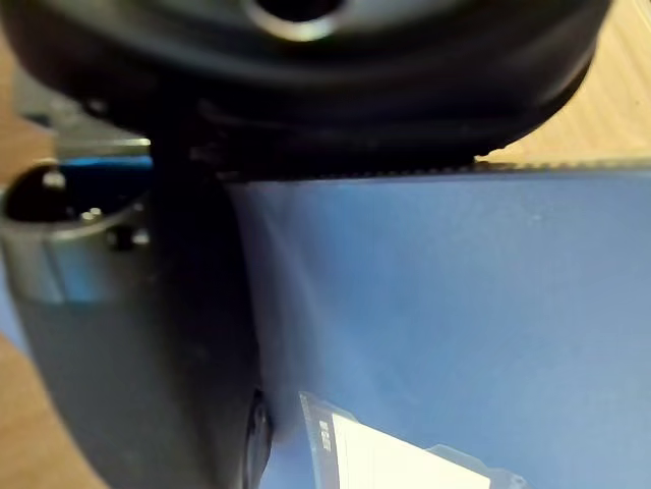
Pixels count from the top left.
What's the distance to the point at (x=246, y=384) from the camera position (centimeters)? 9.2 centimeters, roughly.
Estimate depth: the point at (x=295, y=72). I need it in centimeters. The point at (x=295, y=72) sits about 5.0 centimeters away.
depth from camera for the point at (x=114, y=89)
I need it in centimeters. Estimated at 5.3 centimeters.
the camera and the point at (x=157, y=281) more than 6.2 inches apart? nope
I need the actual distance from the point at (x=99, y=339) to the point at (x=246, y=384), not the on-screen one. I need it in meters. About 0.043 meters, straight-line.
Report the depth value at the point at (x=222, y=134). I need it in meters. That's 0.063 meters.
